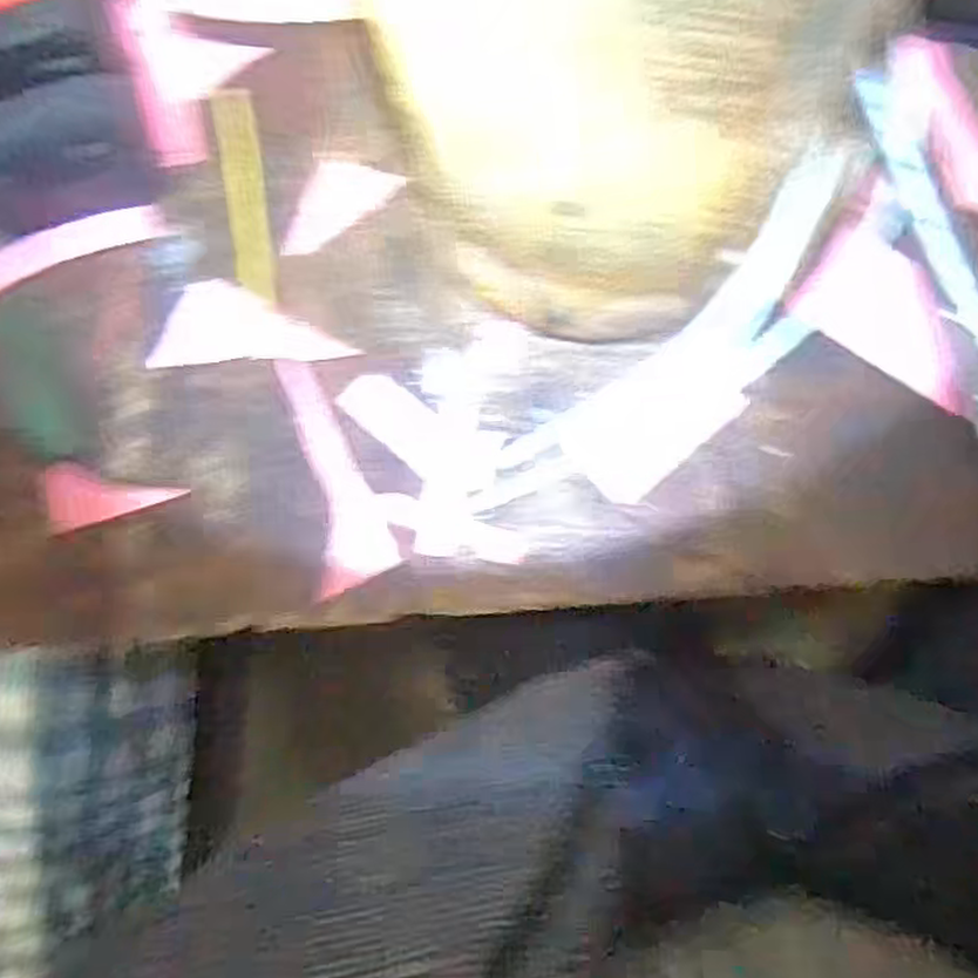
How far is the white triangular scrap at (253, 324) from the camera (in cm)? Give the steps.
Opposite edges: (146, 359), (360, 349)
Actual size ~ 11.4 cm
Size in pixels = sqrt((360 - 146)**2 + (359 - 349)**2) = 214 px
Focal length ~ 830 px
Depth = focal length * actual size / size in pixels = 830 * 11.4 / 214 = 44.2 cm
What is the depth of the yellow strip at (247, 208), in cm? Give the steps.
Opposite edges: (229, 89), (261, 297)
Actual size ~ 11.5 cm
Size in pixels = sqrt((261 - 229)**2 + (297 - 89)**2) = 210 px
Depth = focal length * actual size / size in pixels = 830 * 11.5 / 210 = 45.5 cm
